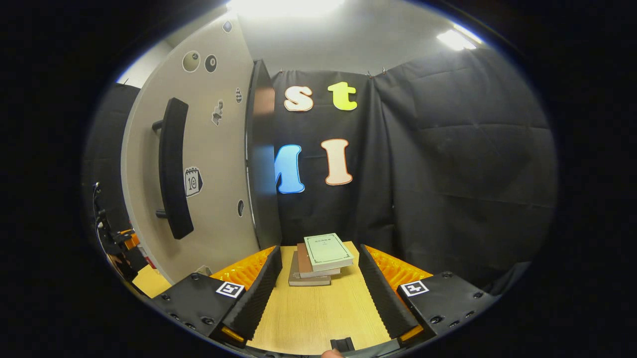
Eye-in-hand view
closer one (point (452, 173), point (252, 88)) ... point (252, 88)
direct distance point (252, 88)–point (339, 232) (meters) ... 0.91
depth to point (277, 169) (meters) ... 0.81
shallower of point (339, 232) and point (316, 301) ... point (316, 301)
